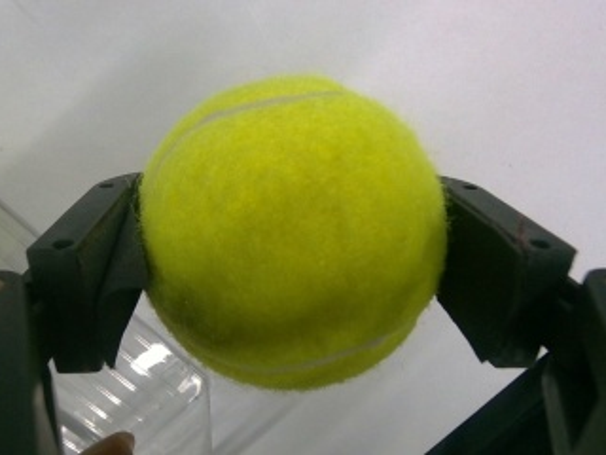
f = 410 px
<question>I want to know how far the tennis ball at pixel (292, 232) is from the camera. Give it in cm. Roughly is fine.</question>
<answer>about 6 cm</answer>
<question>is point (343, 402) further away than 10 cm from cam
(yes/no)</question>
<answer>yes</answer>
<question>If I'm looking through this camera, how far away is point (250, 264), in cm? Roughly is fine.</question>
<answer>about 6 cm</answer>
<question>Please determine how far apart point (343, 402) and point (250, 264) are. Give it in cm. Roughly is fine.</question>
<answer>about 17 cm</answer>
